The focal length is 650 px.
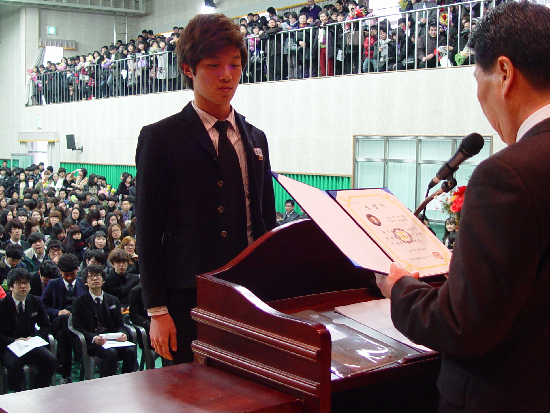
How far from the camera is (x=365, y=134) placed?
10.3 metres

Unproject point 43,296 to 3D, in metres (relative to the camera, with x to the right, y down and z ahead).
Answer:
(-1.86, 0.72, 5.25)

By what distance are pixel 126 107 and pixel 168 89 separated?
6.71ft

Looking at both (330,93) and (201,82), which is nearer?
(201,82)

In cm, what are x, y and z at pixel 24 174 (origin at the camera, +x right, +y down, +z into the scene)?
(-617, -79, 1616)

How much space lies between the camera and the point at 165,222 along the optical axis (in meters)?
1.77

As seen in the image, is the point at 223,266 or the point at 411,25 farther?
the point at 411,25

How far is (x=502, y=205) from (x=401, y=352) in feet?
1.70

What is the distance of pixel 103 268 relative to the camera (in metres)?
5.65

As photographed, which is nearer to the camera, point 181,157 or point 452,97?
point 181,157

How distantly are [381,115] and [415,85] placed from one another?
2.64 ft

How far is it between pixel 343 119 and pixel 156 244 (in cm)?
905

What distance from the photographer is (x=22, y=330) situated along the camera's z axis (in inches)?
183

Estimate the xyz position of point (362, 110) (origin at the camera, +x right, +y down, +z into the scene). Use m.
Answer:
(1.37, -1.50, 10.16)

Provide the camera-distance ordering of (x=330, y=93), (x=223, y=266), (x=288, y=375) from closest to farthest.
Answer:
(x=288, y=375) < (x=223, y=266) < (x=330, y=93)

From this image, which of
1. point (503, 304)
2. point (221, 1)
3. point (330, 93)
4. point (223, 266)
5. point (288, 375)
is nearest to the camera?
point (503, 304)

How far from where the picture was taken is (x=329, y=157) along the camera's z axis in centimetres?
1096

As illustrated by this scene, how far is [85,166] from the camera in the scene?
1762cm

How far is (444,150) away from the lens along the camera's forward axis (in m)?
9.18

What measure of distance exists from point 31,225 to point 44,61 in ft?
45.9

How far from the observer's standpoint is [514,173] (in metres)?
1.00

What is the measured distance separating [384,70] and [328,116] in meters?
1.37

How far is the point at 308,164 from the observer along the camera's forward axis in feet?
37.1
